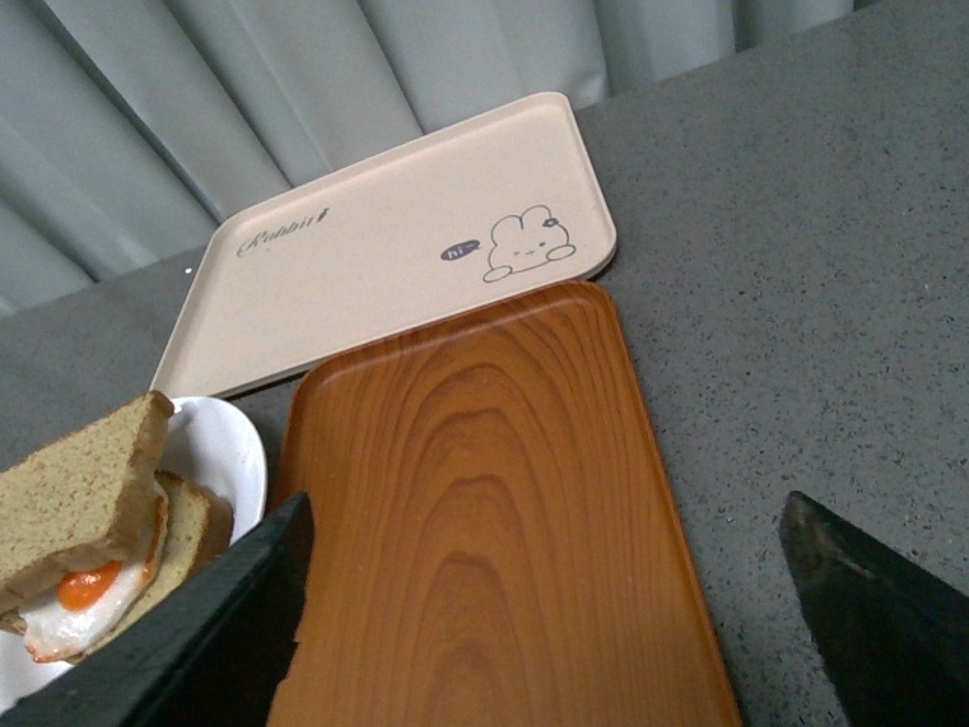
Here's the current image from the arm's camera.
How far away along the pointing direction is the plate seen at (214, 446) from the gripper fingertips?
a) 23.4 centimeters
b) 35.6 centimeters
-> a) 23.4 centimeters
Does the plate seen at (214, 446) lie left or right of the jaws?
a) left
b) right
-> a) left
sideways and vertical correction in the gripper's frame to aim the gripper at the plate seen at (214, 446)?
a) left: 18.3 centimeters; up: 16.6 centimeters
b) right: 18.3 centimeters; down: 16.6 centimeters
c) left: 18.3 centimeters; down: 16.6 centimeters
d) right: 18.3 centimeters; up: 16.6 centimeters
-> c) left: 18.3 centimeters; down: 16.6 centimeters
